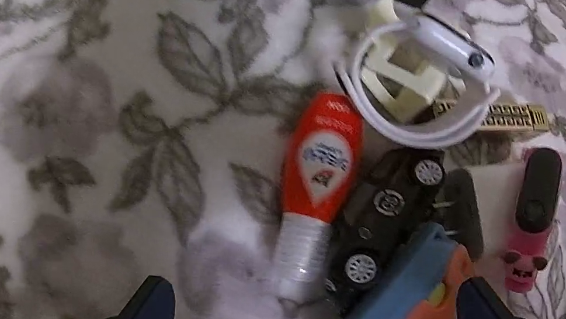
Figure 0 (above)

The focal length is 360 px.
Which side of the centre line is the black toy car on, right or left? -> Right
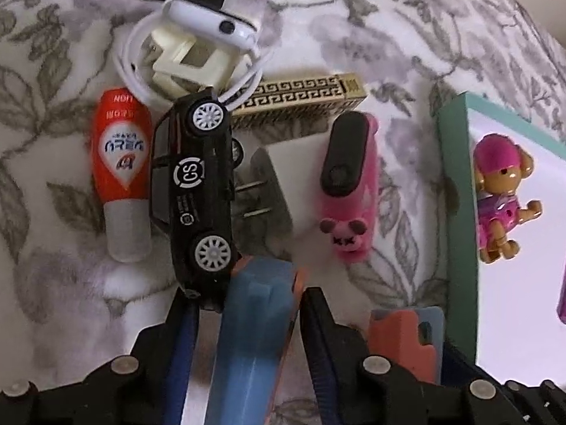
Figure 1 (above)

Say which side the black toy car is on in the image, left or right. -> Left
